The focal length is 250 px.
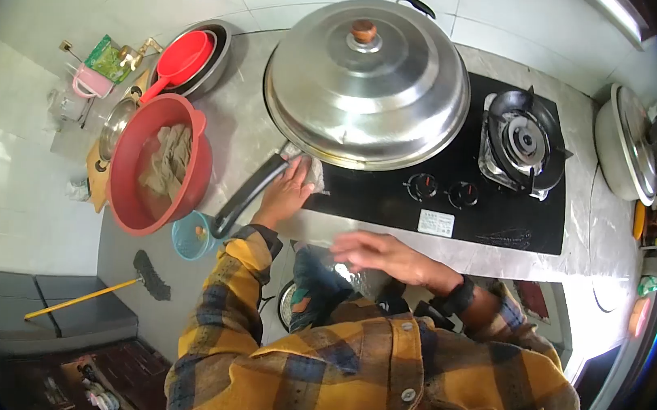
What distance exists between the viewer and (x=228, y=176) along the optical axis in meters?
0.591

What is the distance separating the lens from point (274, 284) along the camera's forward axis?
1402 millimetres

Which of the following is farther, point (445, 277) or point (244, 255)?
point (244, 255)

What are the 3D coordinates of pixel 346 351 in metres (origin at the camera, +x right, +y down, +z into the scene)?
(0.019, 0.132, 0.193)

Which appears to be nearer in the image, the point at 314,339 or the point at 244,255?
the point at 314,339

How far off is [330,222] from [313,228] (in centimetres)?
3.9

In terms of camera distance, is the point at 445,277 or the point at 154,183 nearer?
the point at 445,277

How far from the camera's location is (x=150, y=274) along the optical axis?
1.580 metres

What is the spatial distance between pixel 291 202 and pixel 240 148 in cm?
24.0

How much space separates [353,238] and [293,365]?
0.740 feet

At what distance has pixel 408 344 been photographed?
8.34 inches

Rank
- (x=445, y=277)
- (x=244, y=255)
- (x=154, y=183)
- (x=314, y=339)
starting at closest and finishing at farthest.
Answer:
1. (x=314, y=339)
2. (x=445, y=277)
3. (x=244, y=255)
4. (x=154, y=183)

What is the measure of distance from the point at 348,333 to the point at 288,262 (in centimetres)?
124.7

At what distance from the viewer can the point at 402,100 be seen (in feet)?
1.031

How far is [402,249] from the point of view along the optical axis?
0.320 m

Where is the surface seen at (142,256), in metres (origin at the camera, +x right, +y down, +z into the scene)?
(-1.530, 0.471, 1.599)

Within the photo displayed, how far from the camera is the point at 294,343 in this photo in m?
0.187

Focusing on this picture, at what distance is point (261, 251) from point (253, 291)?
6.4cm

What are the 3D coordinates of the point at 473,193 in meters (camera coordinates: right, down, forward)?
(0.313, -0.018, 0.464)

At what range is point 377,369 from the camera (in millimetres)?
183

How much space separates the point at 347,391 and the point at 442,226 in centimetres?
39.9

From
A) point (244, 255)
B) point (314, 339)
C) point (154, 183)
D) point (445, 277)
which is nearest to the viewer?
point (314, 339)

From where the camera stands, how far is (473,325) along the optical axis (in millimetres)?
287
